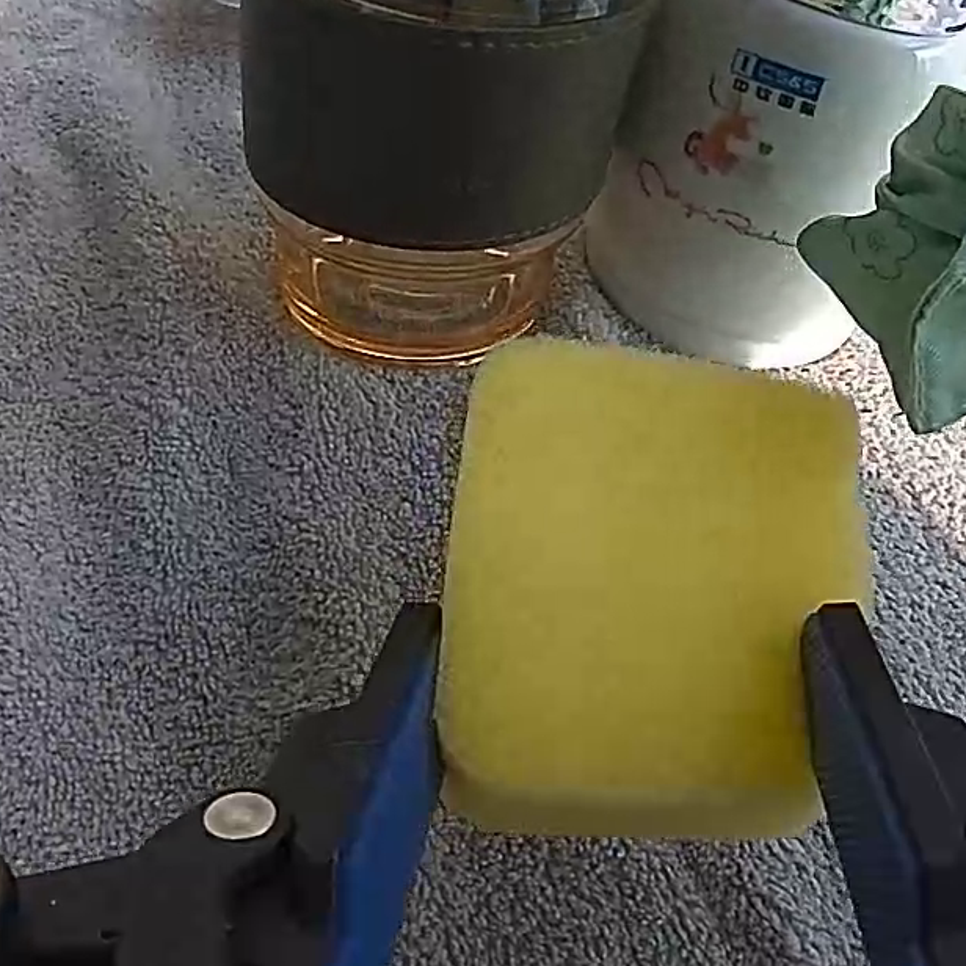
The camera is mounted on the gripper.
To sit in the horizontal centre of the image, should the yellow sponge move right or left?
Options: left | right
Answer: left
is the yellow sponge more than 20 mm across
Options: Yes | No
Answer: Yes
